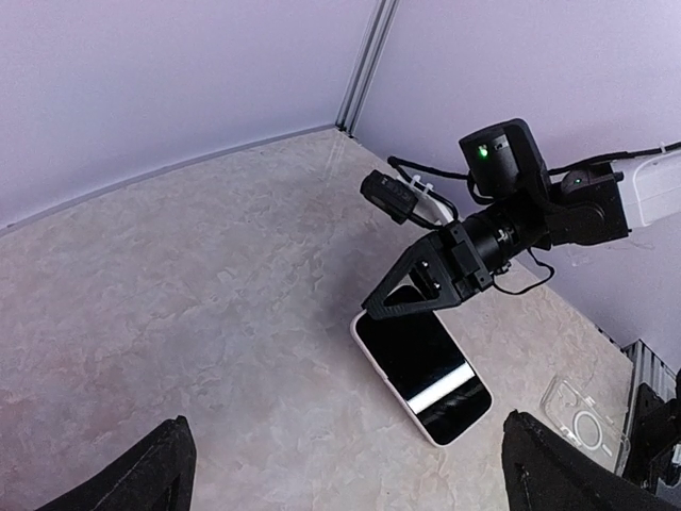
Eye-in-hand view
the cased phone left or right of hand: right
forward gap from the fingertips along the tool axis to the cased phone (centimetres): 19.8
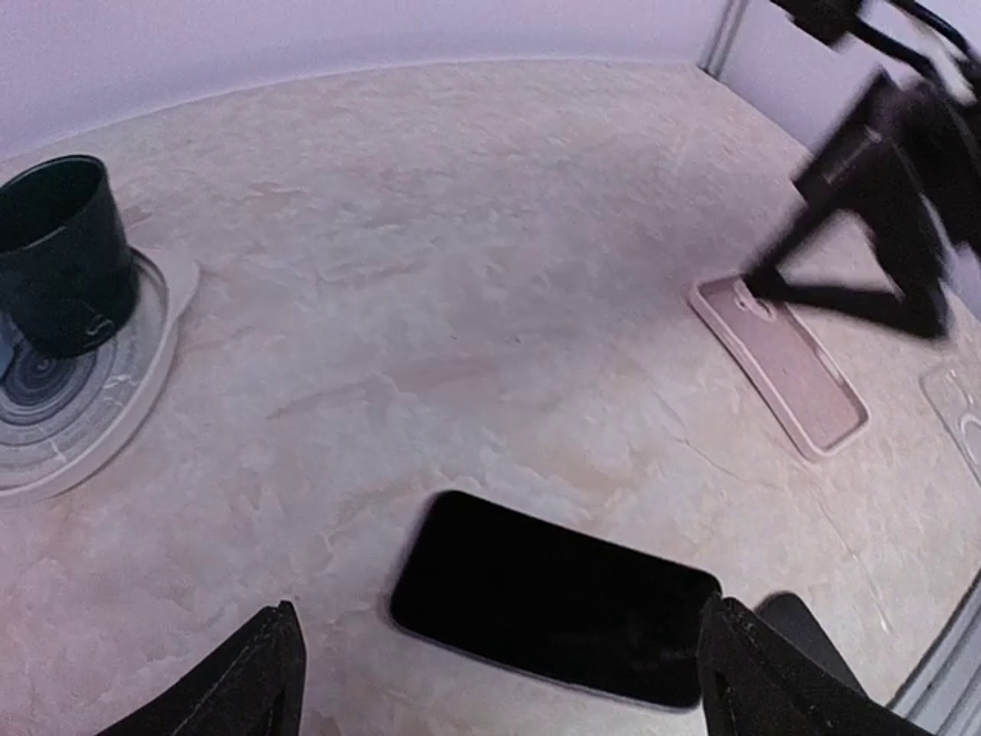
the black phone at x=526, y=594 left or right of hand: right
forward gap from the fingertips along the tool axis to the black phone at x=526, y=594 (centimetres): 9.3
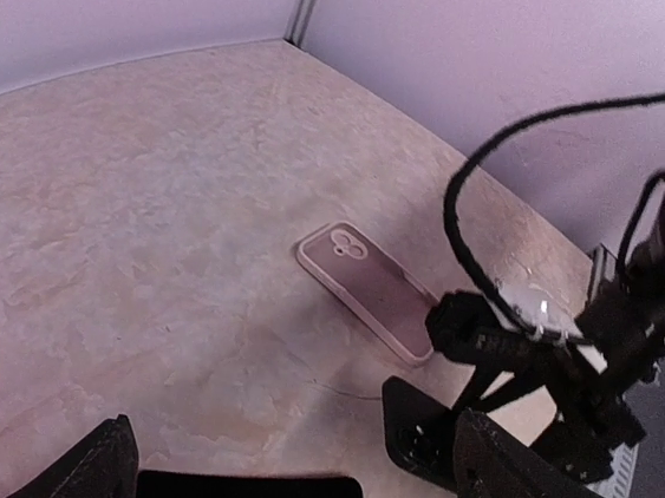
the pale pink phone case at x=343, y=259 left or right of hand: right
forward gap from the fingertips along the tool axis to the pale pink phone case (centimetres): 27.8
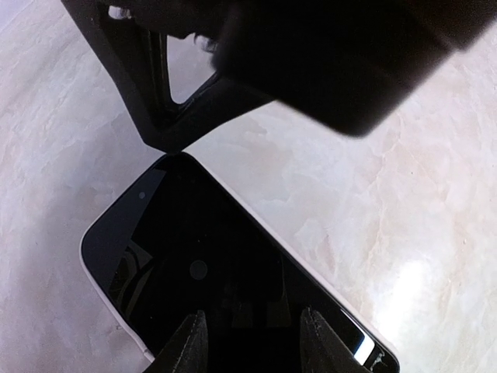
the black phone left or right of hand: left
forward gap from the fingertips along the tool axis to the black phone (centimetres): 2.5
